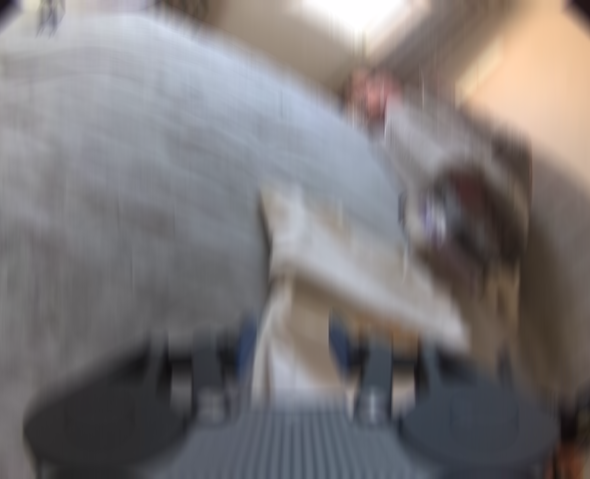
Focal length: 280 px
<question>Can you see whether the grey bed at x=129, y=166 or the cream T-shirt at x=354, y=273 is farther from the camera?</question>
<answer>the cream T-shirt</answer>
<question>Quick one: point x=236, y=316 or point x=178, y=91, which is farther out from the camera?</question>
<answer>point x=178, y=91</answer>
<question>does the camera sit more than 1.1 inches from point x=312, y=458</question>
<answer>yes</answer>
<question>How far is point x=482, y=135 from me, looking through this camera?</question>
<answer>approximately 27.8 inches</answer>
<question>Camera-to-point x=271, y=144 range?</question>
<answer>approximately 17.6 inches</answer>
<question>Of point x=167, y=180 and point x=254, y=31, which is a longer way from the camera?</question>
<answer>point x=254, y=31</answer>
